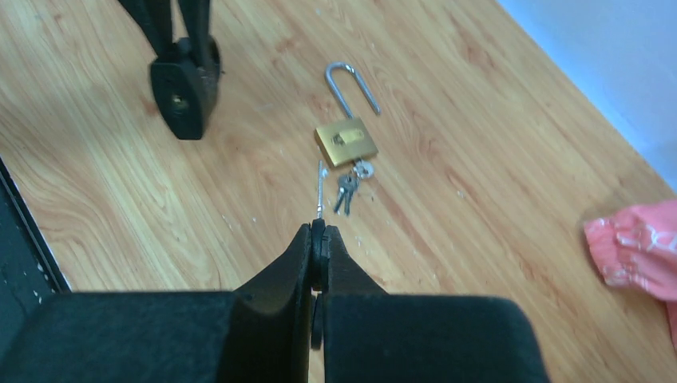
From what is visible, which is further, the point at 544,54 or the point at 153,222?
the point at 544,54

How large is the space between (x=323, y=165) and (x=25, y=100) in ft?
0.863

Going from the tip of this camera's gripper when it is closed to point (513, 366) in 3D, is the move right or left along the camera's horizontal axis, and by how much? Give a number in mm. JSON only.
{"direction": "right", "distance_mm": 21}

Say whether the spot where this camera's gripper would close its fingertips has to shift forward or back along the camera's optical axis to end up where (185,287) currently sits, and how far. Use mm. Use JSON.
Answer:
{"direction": "forward", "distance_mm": 118}

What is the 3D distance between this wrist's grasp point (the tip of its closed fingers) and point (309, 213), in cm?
17.6

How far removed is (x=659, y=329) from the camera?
400 mm

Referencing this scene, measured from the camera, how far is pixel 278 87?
1.226ft

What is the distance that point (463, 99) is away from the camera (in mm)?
459

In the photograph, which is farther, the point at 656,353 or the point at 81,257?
the point at 656,353

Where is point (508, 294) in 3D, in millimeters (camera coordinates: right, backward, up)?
(180, -355, -110)

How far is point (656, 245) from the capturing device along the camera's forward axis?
1.120 ft

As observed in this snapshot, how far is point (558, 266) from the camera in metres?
0.392

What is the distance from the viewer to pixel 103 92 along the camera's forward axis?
311 millimetres

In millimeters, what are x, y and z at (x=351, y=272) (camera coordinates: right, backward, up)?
(4, -92, -22)

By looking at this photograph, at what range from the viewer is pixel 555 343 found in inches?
13.72

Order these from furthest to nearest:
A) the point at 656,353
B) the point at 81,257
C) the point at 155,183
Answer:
the point at 656,353 > the point at 155,183 > the point at 81,257

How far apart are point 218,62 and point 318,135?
0.393 feet

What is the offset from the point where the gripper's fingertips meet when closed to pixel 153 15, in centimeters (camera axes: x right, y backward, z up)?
(-10.3, -5.5, 12.4)

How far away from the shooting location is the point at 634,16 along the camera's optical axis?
0.489m

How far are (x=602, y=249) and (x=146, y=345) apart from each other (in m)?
0.488

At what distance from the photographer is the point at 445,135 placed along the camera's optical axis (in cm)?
42.2

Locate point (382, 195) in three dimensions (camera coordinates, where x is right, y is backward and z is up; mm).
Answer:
(48, -357, -6)

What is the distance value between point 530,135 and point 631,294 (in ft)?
0.748

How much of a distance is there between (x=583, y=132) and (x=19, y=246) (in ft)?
2.204

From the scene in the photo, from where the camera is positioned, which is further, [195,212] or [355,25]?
[355,25]

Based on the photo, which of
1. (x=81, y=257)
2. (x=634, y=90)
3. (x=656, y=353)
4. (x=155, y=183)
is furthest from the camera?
(x=634, y=90)

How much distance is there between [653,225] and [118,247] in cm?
50.9
